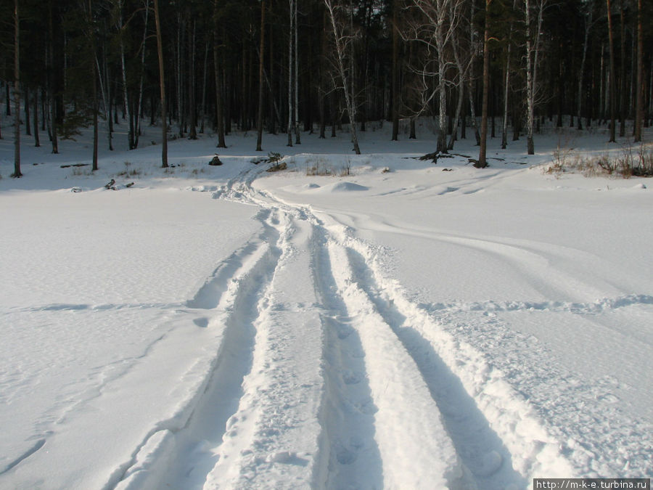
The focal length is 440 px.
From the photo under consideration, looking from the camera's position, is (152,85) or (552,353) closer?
(552,353)

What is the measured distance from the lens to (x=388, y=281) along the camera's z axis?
4.53 meters

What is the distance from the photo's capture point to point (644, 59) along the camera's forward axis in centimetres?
3450

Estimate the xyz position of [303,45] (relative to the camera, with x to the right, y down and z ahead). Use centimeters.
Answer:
(-167, -1456, 3238)

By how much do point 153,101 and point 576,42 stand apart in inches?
1434

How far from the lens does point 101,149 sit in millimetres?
30359

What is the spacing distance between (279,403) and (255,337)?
1.01 meters

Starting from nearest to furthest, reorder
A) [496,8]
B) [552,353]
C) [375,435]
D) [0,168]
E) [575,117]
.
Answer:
[375,435] → [552,353] → [496,8] → [0,168] → [575,117]

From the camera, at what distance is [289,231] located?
305 inches

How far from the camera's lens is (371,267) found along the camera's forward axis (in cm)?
520

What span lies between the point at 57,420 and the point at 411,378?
187 centimetres

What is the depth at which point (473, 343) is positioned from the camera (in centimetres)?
299

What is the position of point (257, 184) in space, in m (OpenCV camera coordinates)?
(-2.63, -2.31, 17.05)

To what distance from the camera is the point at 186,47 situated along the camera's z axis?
119ft

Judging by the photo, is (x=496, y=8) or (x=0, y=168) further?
(x=0, y=168)

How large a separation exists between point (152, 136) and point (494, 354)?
3868 cm

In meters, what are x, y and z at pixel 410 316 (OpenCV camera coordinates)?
(0.69, 0.58, 3.65)

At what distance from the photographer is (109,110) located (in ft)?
92.6

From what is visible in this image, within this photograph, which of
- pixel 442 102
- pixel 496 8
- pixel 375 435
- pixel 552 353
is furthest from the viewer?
pixel 442 102

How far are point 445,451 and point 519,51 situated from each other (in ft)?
83.0

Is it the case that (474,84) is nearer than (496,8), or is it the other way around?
(496,8)

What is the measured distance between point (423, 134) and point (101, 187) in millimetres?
25347

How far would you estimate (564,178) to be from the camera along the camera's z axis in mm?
14133
